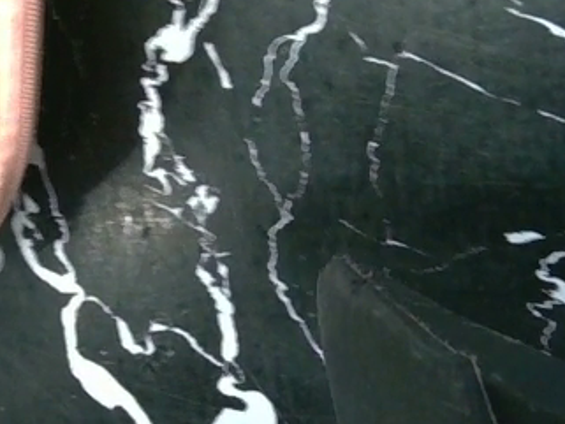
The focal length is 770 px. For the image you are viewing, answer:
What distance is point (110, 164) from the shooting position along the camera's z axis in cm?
19.6

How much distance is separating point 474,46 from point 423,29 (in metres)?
0.01

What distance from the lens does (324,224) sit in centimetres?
17.9

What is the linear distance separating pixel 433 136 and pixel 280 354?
0.07 metres

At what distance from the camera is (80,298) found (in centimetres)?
21.4

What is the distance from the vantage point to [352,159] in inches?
6.76

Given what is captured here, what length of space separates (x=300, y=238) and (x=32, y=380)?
0.11 m

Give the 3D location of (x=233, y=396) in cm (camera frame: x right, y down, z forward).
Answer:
(-1.4, 4.8, 20.3)

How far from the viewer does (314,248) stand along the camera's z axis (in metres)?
0.18

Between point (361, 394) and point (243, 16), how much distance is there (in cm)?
8.7

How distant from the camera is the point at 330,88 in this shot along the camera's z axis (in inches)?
6.65

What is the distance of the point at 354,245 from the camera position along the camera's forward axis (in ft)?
0.58

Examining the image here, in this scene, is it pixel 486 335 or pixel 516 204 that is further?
pixel 516 204

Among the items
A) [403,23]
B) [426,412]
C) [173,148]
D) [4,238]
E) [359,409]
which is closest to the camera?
[426,412]

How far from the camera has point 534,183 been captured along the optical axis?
0.16m

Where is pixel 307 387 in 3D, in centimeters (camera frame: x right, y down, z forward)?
(0.5, 4.3, 19.4)

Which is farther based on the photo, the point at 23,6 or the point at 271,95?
the point at 271,95

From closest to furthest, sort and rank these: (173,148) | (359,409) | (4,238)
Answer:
1. (359,409)
2. (173,148)
3. (4,238)

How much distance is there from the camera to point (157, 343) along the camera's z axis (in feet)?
0.68

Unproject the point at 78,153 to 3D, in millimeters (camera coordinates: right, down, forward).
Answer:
(-55, -16, 199)

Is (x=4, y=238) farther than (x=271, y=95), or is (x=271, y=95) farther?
(x=4, y=238)

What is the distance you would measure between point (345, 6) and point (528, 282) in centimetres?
6.7

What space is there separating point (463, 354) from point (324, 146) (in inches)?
3.28
